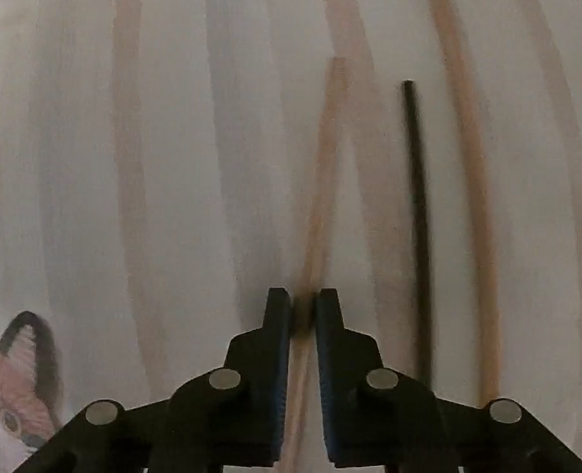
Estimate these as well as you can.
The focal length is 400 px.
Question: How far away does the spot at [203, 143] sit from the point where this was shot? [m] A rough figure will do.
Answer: 0.14 m.

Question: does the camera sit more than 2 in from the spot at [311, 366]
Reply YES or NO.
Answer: YES.

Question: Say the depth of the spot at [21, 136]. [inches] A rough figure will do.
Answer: 6 in.

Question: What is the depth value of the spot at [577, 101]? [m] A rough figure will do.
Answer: 0.14 m.

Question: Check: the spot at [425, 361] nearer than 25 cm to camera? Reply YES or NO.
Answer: YES.

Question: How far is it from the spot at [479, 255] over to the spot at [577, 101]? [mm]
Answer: 85 mm.

